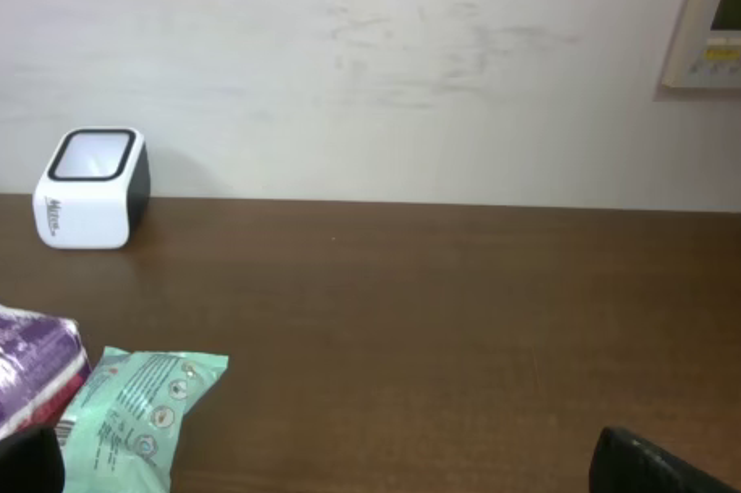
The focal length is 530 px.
1. Need the left-right offset of the pale green printed plastic packet wrt the fingertips. Give it in inches. Roughly is fine.
left 4 inches
2. How far from the camera would you say the pale green printed plastic packet is? Give it in inches. Roughly is fine.
10 inches
